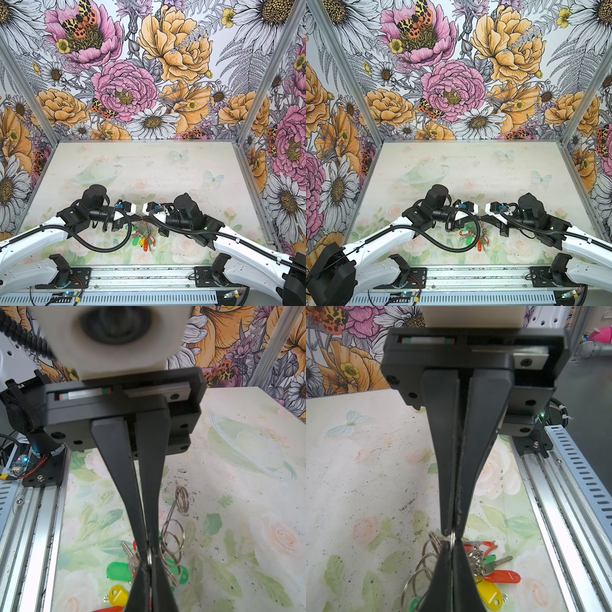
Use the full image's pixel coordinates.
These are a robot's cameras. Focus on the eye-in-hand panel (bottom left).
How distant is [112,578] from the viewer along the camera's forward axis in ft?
0.79

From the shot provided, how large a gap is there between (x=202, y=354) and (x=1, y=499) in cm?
71.1

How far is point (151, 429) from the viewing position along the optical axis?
99mm

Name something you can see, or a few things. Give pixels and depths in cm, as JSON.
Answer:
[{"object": "green plastic tag", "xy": [119, 572], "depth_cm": 24.6}]

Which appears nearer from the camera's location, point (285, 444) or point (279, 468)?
point (279, 468)

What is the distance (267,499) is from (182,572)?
0.23m

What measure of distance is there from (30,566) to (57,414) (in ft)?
0.86

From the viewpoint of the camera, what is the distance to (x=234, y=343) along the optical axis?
646 mm

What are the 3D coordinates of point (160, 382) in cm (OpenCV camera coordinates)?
(0.4, -4.5, 11.1)

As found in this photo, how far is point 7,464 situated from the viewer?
1.198ft

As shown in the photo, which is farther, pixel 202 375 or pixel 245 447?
pixel 245 447

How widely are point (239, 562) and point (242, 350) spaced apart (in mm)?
700

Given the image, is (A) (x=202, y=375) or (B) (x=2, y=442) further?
(B) (x=2, y=442)

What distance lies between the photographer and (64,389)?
103mm

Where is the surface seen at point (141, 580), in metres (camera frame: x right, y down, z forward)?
(-0.005, 0.047, 0.069)

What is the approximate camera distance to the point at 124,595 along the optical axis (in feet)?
0.74

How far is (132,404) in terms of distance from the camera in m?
0.10

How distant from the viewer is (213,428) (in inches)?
19.93
